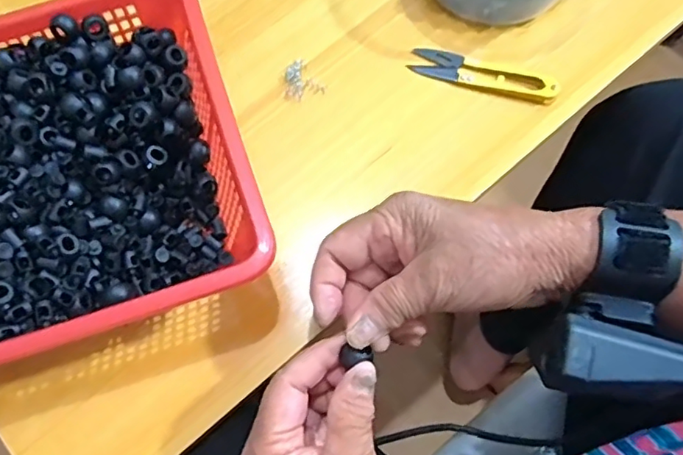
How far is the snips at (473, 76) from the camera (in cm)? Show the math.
Endpoints: (413, 55), (558, 91)
True size ≈ 11.0 cm
Apparent size = √((558 - 413)² + (91 - 55)²) = 149 px
Focal length ≈ 550 px
Distance = focal length · true size / apparent size = 550 · 11.0 / 149 = 40.6 cm
